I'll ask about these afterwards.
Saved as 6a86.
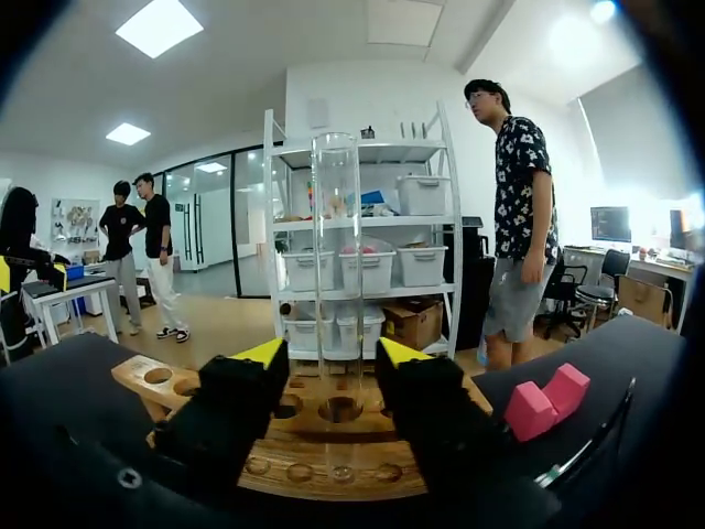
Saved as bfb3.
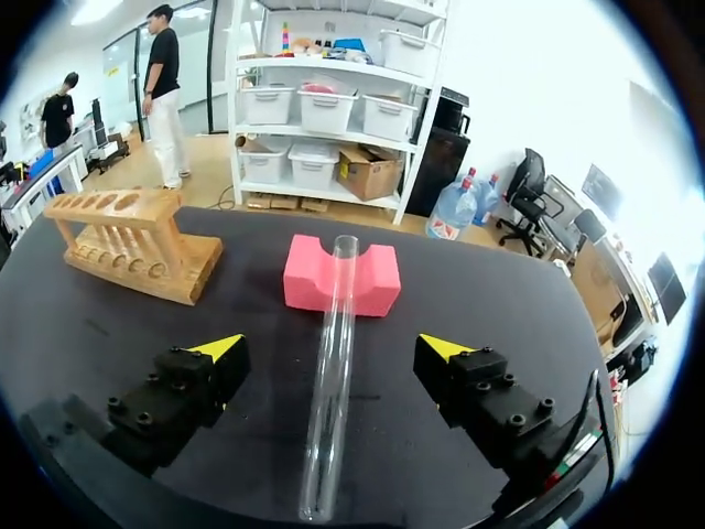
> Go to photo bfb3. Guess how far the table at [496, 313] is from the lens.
0.6 feet
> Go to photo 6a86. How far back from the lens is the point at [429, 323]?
4.4 feet
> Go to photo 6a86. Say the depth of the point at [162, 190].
11.4 feet
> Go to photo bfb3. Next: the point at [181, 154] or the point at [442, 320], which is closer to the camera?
the point at [442, 320]
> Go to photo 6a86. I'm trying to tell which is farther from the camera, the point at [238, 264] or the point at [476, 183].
the point at [238, 264]
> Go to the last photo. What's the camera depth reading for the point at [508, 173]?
5.3 feet
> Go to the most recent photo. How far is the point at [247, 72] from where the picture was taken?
3.9 feet
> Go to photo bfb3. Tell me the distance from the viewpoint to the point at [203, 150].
7.4 feet
